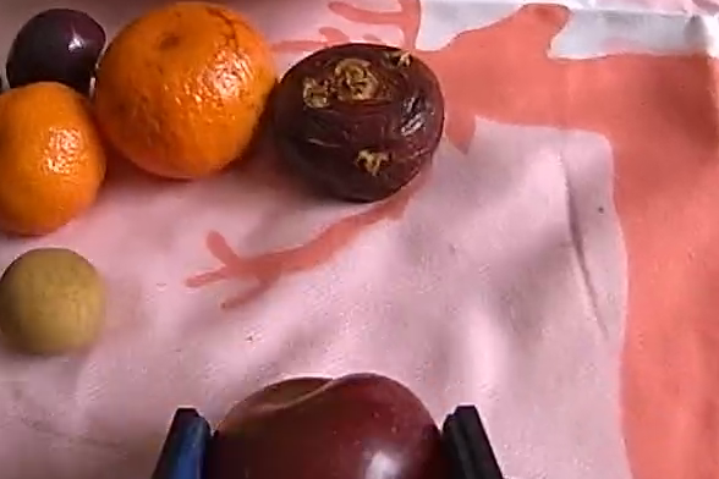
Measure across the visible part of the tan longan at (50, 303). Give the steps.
Actual size ≈ 2.3 cm
Endpoints: (50, 248), (50, 356)
Size in the image = 356 - 248 = 108 px
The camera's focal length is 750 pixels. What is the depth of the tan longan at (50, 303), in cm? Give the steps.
Distance = focal length · actual size / size in the image = 750 · 2.3 / 108 = 16.0 cm
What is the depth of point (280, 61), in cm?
20.2
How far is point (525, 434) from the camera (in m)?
0.138
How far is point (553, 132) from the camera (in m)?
0.175
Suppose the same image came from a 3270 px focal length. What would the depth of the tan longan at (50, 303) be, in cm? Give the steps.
Distance = focal length · actual size / size in the image = 3270 · 2.3 / 108 = 69.6 cm
